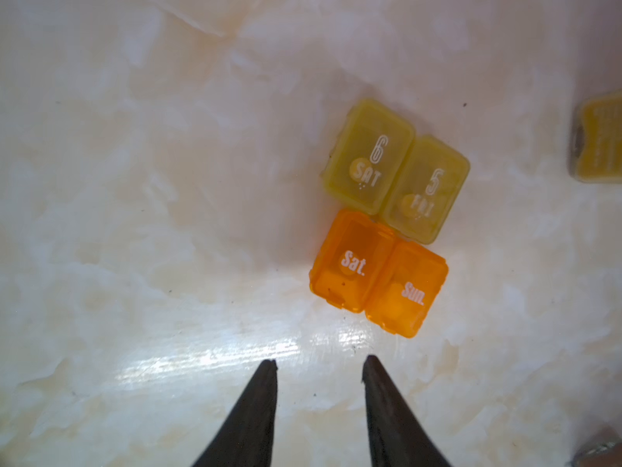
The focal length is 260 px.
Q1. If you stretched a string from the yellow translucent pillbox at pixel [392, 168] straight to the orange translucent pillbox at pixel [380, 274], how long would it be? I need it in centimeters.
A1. 4.7

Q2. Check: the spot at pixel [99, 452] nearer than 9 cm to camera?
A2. No

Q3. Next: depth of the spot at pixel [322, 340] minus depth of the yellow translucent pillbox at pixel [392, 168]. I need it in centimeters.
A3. 3.1

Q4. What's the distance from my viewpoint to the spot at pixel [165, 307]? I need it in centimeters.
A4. 14.1

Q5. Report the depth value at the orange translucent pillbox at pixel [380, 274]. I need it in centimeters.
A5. 12.3

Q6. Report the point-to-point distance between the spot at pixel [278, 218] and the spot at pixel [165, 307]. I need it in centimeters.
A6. 7.3

